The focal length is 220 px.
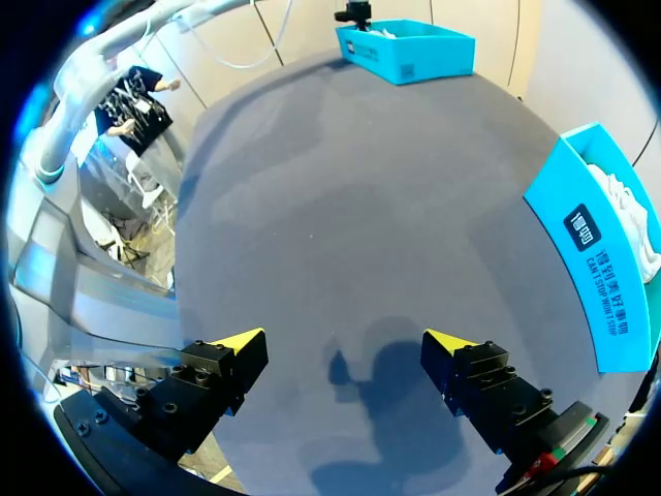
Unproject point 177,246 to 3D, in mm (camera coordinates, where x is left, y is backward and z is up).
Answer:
(372, -376, 17)

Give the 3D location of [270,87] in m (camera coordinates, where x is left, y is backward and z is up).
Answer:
(0.268, -0.572, 0.595)

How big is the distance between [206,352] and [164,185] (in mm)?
1658

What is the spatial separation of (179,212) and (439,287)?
1.885 ft

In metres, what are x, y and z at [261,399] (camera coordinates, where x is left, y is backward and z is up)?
(0.117, -0.238, -0.203)

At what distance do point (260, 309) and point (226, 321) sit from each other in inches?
2.70

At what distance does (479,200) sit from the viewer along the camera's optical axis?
27.7 cm

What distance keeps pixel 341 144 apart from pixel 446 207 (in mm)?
223

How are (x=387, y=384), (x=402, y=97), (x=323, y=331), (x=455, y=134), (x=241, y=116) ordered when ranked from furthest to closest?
(x=241, y=116) > (x=402, y=97) > (x=455, y=134) > (x=323, y=331) > (x=387, y=384)

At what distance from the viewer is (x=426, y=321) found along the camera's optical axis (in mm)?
239

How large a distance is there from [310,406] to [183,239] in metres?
0.413

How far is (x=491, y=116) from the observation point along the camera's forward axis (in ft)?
1.103

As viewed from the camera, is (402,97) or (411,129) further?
(402,97)

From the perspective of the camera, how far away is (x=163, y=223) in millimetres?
1621

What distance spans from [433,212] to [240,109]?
70.0 cm

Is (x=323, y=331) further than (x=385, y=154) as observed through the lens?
No

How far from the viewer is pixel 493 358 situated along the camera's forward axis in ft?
0.216

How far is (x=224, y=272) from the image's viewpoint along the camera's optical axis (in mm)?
321

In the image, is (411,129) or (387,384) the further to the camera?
(411,129)

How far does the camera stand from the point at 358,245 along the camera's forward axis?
0.954 feet

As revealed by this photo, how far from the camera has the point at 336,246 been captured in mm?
297

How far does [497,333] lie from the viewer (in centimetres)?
21.1

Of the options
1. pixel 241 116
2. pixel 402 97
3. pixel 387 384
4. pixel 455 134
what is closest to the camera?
pixel 387 384
